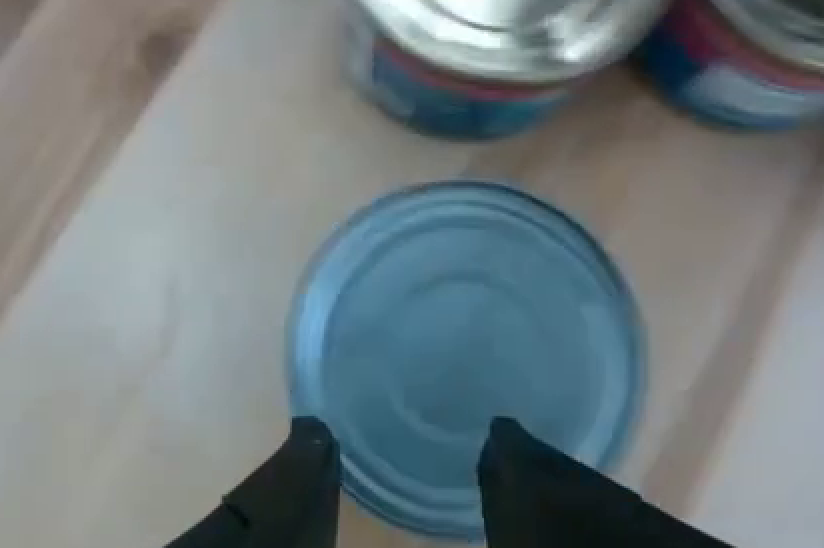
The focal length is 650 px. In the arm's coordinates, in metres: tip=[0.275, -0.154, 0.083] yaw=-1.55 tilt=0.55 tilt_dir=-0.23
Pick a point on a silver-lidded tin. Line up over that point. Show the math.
Silver-lidded tin: pixel (471, 355)
Where the gripper would land: (363, 454)
Gap right in the image: about 0.026 m
Gap up in the image: about 0.023 m
Image right, in the arm's axes = (cos(yaw), sin(yaw)) = (cos(-1.55), sin(-1.55)) = (0.021, -1.000)
Image up, in the arm's axes = (-sin(yaw), cos(yaw)) = (1.000, 0.021)
Move = gap right * image right + gap up * image up = 0.026 * (0.021, -1.000) + 0.023 * (1.000, 0.021) = (0.024, -0.026) m
Target = tip + move = (0.275, -0.154) + (0.024, -0.026) = (0.299, -0.180) m
Distance to move = sqrt(0.024^2 + (-0.026)^2) = 0.035 m
Lined up already (within 0.02 m)? 0.035 >= 0.02, so no
